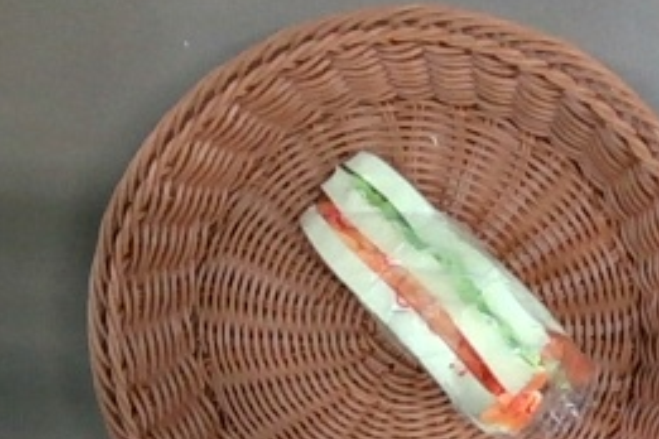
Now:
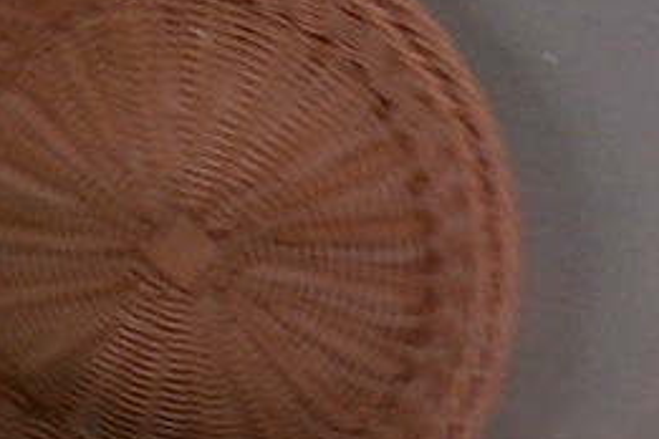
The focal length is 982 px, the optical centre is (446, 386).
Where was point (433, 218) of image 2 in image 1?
[642, 293]
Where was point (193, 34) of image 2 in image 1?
[425, 138]
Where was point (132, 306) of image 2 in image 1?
[360, 381]
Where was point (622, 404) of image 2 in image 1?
out of view
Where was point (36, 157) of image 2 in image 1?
[272, 250]
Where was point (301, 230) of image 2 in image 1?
hidden
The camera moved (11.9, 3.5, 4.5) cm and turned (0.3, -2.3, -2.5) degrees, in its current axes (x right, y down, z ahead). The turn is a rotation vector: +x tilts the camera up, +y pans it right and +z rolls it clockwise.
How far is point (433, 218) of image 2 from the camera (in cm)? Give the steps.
Same point in image 1: (642, 293)
Lens distortion: small
With the camera's turn undone = (642, 293) rotated by (-0.3, 2.3, 2.5) degrees = (687, 307)
Shift in x = 687 − 433 = 254 px
Pixels from centre = 687 − 446 = 241 px
Depth = (focal length × move right − pixels from centre × move ahead) ÷ shift = (982 × 11.9 − 241 × 4.5) ÷ 254 = (11685.8 − 1084.5) ÷ 254 = 10601.3 ÷ 254 = 41.7 cm
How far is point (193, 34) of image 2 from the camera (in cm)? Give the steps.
Same point in image 1: (425, 138)
Lens distortion: small
With the camera's turn undone = (425, 138) rotated by (-0.3, 2.3, 2.5) degrees = (475, 144)
Shift in x = 475 − 193 = 282 px
Pixels from centre = 475 − 446 = 29 px
Depth = (focal length × move right − pixels from centre × move ahead) ÷ shift = (982 × 11.9 − 29 × 4.5) ÷ 282 = (11685.8 − 130.5) ÷ 282 = 11555.3 ÷ 282 = 41.0 cm
